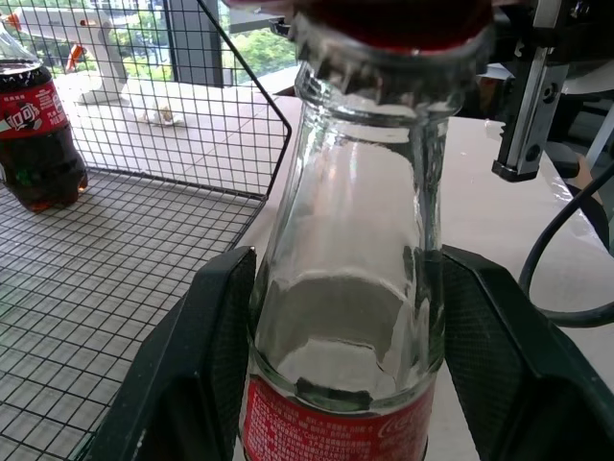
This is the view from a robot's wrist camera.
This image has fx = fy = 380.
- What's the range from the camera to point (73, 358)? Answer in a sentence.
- Relative to the camera, point (73, 358) sits at a depth of 0.203 metres.
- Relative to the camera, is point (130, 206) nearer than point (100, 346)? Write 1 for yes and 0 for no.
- 0
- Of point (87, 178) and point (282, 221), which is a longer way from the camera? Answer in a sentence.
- Between point (87, 178) and point (282, 221), the greater distance from the camera belongs to point (87, 178).
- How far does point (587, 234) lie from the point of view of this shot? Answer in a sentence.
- The camera's distance to point (587, 234) comes out to 0.322 metres.
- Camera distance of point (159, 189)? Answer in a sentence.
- Point (159, 189) has a depth from the camera of 0.356 metres.
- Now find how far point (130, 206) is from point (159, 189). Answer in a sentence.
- The segment joining point (159, 189) and point (130, 206) has a length of 0.034 metres.
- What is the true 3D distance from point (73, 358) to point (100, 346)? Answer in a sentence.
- Measured point to point, point (73, 358) and point (100, 346) are 0.014 metres apart.
